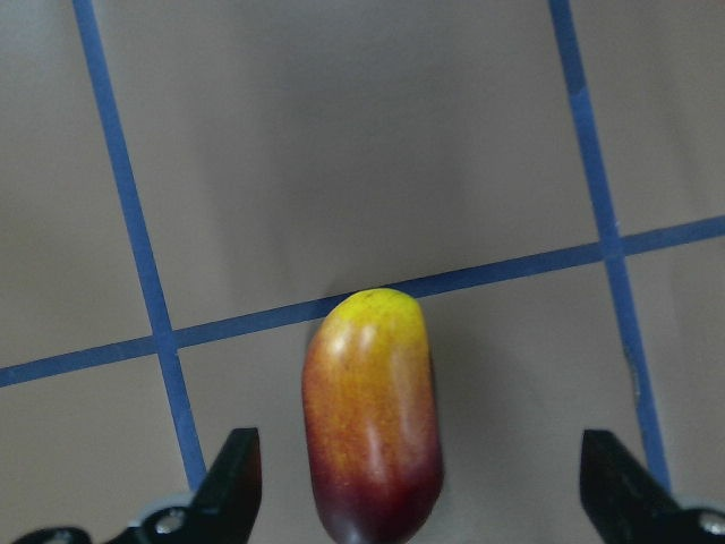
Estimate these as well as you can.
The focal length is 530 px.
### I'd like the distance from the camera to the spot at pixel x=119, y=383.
255 mm.

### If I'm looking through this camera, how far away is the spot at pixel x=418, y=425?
212 mm.

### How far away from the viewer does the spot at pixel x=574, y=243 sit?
249 mm.

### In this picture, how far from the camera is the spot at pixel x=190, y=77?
249 mm.

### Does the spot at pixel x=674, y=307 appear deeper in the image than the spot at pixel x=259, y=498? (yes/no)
Yes.

